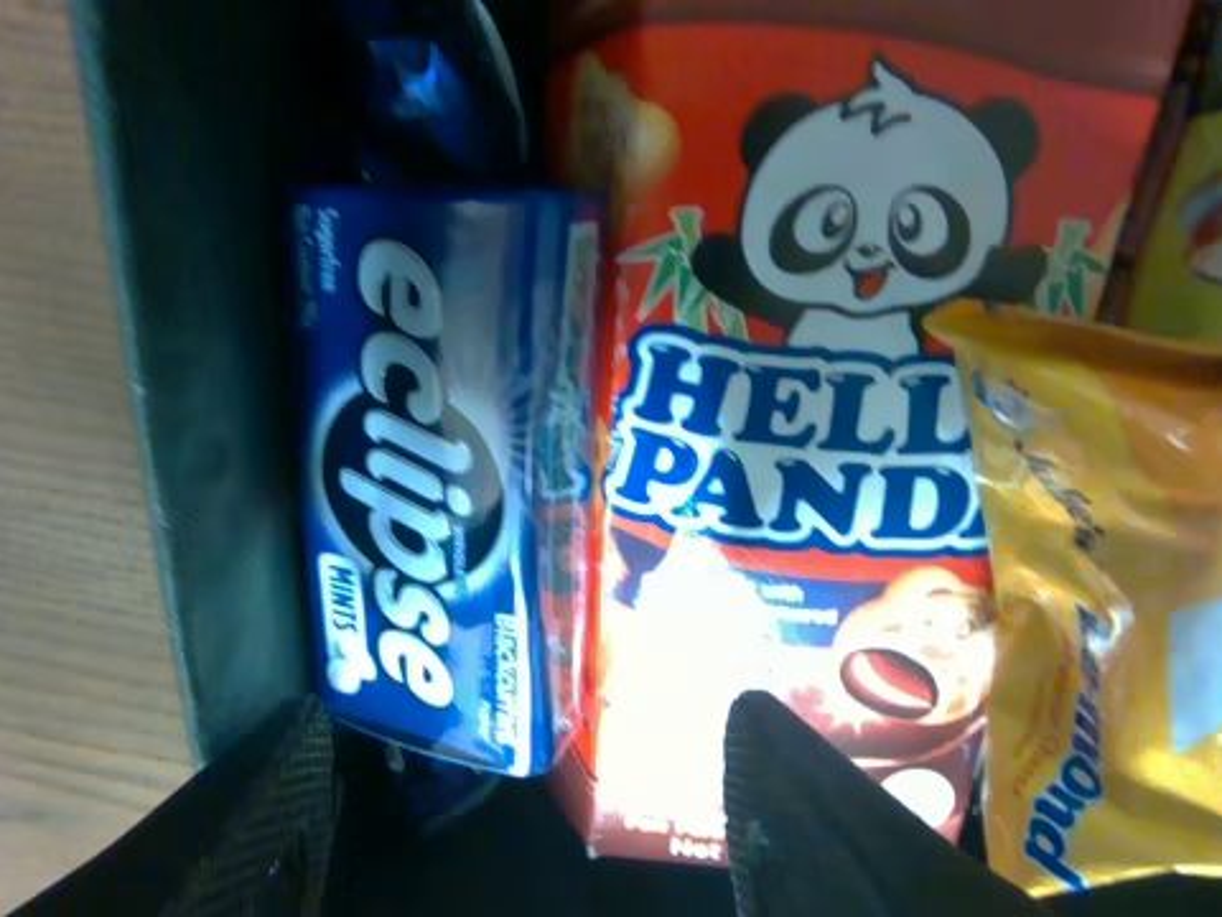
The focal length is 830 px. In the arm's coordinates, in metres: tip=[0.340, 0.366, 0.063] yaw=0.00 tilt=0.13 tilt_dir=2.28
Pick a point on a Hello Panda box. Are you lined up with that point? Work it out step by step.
Hello Panda box: pixel (861, 156)
Where the gripper would land: (528, 666)
Gap right in the image ≈ 0.036 m
Gap up in the image ≈ 0.066 m
Image right, in the arm's axes = (cos(yaw), sin(yaw)) = (cos(0.00), sin(0.00)) = (1.000, 0.000)
Image up, in the arm's axes = (-sin(yaw), cos(yaw)) = (0.000, 1.000)
Move = gap right · image right + gap up · image up = 0.036 · (1.000, 0.000) + 0.066 · (0.000, 1.000) = (0.036, 0.066) m
New position = tip + move = (0.340, 0.366) + (0.036, 0.066) = (0.376, 0.432) m
Distance to move = √(0.036² + 0.066²) = 0.075 m
Lined up (within 0.02 m)? 0.075 ≥ 0.02, so no
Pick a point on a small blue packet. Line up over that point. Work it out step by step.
Small blue packet: pixel (449, 276)
Where the gripper would land: (528, 666)
Gap right in the image ≈ -0.010 m
Gap up in the image ≈ 0.052 m
Image right, in the arm's axes = (cos(yaw), sin(yaw)) = (cos(0.00), sin(0.00)) = (1.000, 0.000)
Image up, in the arm's axes = (-sin(yaw), cos(yaw)) = (0.000, 1.000)
Move = gap right · image right + gap up · image up = -0.010 · (1.000, 0.000) + 0.052 · (0.000, 1.000) = (-0.010, 0.052) m
New position = tip + move = (0.340, 0.366) + (-0.010, 0.052) = (0.330, 0.418) m
Distance to move = √((-0.010)² + 0.052²) = 0.053 m
Lined up already (within 0.02 m)? 0.053 ≥ 0.02, so no
